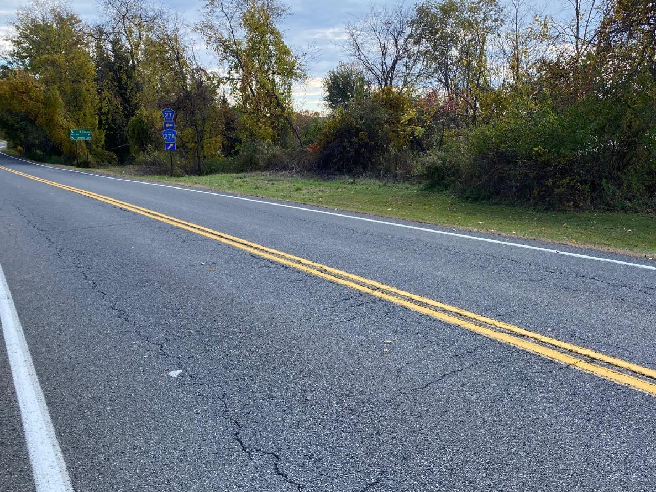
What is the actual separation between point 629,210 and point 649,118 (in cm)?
238

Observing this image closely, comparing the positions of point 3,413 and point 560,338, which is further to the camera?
point 560,338

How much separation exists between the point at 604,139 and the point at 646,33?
3.13 m

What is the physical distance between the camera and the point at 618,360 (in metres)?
3.91

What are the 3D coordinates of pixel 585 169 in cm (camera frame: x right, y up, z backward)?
(665, 196, -1338)

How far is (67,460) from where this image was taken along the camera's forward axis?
3.04 m

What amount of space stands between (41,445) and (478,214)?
11.4 meters

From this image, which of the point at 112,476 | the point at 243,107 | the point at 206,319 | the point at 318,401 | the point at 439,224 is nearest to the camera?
the point at 112,476

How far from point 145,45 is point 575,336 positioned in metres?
45.1

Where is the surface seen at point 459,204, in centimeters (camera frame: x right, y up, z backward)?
(376, 119, -1489)

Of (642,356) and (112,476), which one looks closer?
(112,476)

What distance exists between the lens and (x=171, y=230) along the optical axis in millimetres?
10225

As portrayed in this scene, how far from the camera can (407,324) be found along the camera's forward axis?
4.87 meters

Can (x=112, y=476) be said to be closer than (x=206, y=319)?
Yes

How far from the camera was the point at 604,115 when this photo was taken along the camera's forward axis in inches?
516

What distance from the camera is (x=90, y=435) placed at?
328 cm

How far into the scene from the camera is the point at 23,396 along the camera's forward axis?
12.5ft

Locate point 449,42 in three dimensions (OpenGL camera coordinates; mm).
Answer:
(5774, 9683, -25009)

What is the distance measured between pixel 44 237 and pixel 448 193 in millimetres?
11657

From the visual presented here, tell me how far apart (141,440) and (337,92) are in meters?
36.6

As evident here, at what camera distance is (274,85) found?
114 feet

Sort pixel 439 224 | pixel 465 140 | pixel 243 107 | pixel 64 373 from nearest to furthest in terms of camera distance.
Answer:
pixel 64 373
pixel 439 224
pixel 465 140
pixel 243 107

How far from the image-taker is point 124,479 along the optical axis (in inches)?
112
